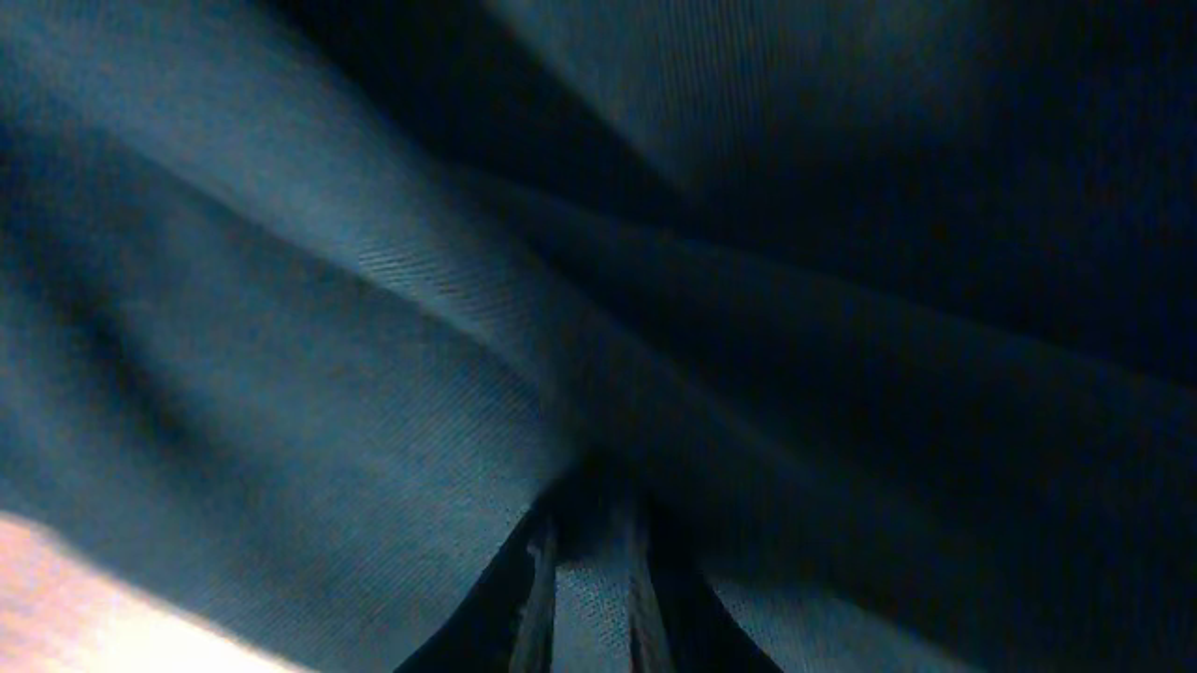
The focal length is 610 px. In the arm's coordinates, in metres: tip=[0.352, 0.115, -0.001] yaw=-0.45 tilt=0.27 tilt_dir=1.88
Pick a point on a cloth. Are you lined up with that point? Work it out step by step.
Cloth: at (754, 251)
Going straight down, the gripper lands at: (591, 556)
Offset right in the picture ≈ 0.022 m
Offset up in the picture ≈ 0.048 m
Picture right, in the arm's axes = (cos(yaw), sin(yaw)) = (cos(-0.45), sin(-0.45)) = (0.900, -0.435)
Picture up, in the arm's axes = (-sin(yaw), cos(yaw)) = (0.435, 0.900)
Move = offset right × picture right + offset up × picture up = 0.022 × (0.900, -0.435) + 0.048 × (0.435, 0.900) = (0.041, 0.034) m
Goal = tip + move = (0.352, 0.115) + (0.041, 0.034) = (0.393, 0.149) m
Length of the move = √(0.041² + 0.034²) = 0.053 m
Lined up (within 0.02 m)? 0.053 ≥ 0.02, so no
